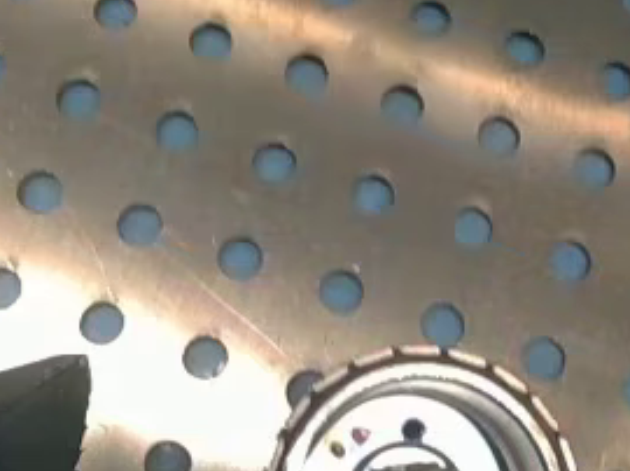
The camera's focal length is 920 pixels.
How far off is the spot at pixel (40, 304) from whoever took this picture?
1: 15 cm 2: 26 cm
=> 1
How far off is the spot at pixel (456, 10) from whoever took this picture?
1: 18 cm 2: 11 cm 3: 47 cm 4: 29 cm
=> 1
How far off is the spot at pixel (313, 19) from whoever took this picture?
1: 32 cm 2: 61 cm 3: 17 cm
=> 3
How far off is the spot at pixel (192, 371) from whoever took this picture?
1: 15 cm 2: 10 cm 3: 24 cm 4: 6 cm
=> 1
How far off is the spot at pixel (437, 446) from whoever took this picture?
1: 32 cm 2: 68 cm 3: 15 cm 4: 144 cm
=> 3
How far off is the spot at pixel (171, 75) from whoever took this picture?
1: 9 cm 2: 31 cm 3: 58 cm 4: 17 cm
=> 4
